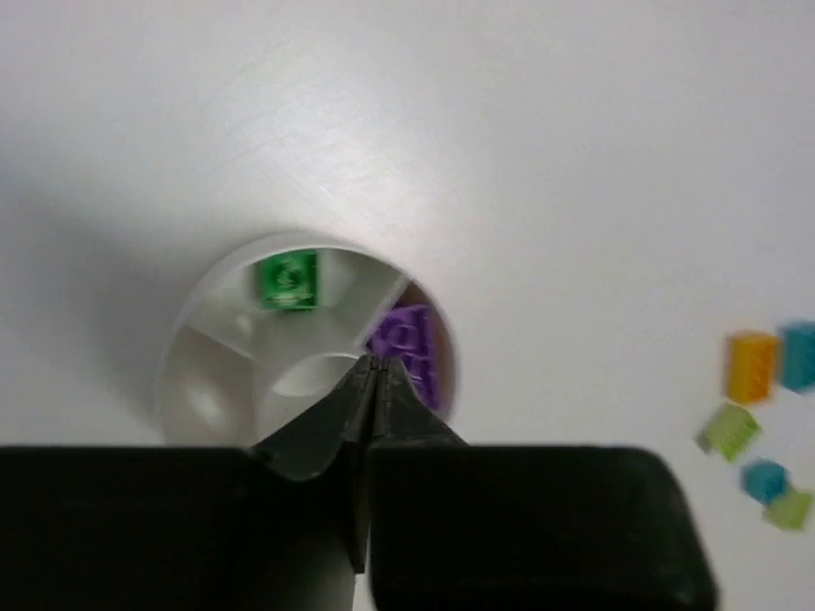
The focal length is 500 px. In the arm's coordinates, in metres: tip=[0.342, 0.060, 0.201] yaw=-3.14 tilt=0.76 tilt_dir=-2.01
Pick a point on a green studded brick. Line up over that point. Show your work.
Green studded brick: at (287, 276)
Spot straight below the gripper: (299, 294)
Error right in the picture ≈ -0.006 m
Error up in the picture ≈ 0.010 m
Picture right, in the arm's axes = (cos(yaw), sin(yaw)) = (cos(-3.14), sin(-3.14)) = (-1.000, -0.002)
Picture up, in the arm's axes = (-sin(yaw), cos(yaw)) = (0.002, -1.000)
Move = error right × picture right + error up × picture up = -0.006 × (-1.000, -0.002) + 0.010 × (0.002, -1.000) = (0.006, -0.010) m
Goal = tip + move = (0.342, 0.060) + (0.006, -0.010) = (0.348, 0.050) m
Length of the move = √(0.006² + (-0.010)²) = 0.012 m
Lined up to begin with (within 0.02 m)? 0.012 < 0.02, so yes
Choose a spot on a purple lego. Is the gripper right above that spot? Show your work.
Purple lego: at (403, 334)
Spot straight below the gripper: (299, 294)
Error right in the picture ≈ 0.049 m
Error up in the picture ≈ -0.019 m
Picture right, in the arm's axes = (cos(yaw), sin(yaw)) = (cos(-3.14), sin(-3.14)) = (-1.000, -0.002)
Picture up, in the arm's axes = (-sin(yaw), cos(yaw)) = (0.002, -1.000)
Move = error right × picture right + error up × picture up = 0.049 × (-1.000, -0.002) + (-0.019) × (0.002, -1.000) = (-0.049, 0.019) m
Goal = tip + move = (0.342, 0.060) + (-0.049, 0.019) = (0.293, 0.079) m
Length of the move = √((-0.049)² + 0.019²) = 0.053 m
Lined up (within 0.02 m)? 0.053 ≥ 0.02, so no
